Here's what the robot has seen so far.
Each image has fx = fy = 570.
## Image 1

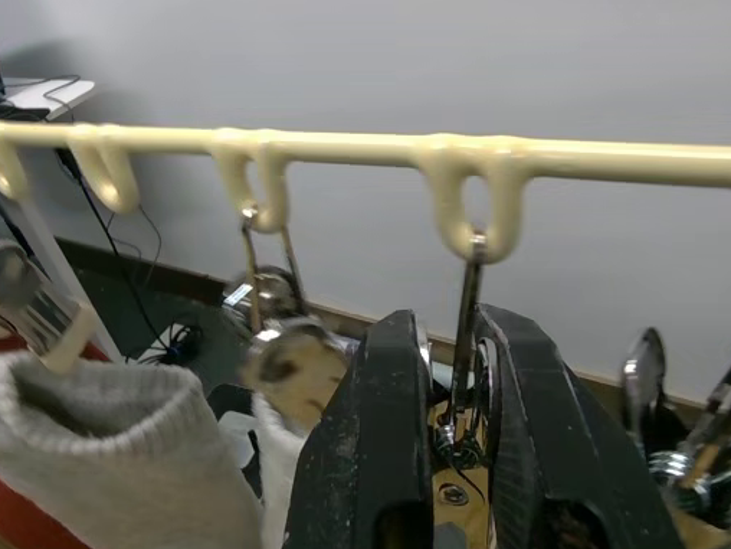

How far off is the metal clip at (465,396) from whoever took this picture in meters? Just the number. 0.091
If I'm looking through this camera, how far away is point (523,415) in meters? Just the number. 0.068
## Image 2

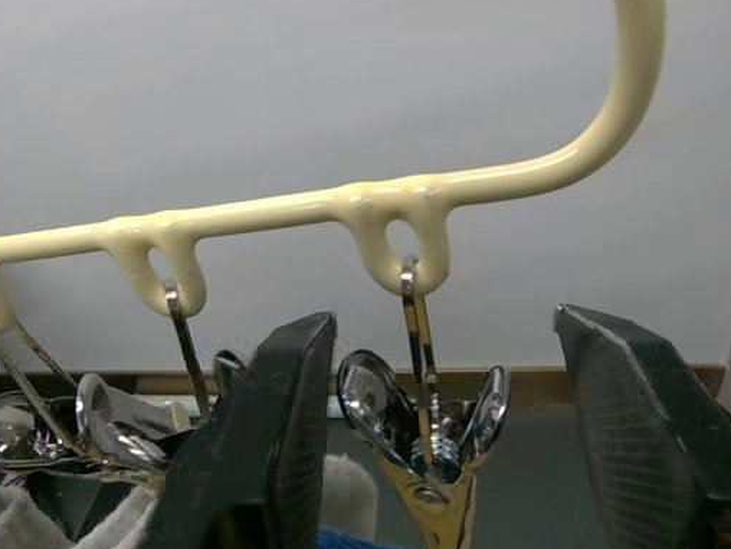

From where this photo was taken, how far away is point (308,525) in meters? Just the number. 0.077
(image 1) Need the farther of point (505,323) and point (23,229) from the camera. point (23,229)
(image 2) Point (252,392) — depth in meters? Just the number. 0.074
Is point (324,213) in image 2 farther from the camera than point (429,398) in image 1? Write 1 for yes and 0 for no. 1
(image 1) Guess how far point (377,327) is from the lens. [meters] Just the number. 0.088
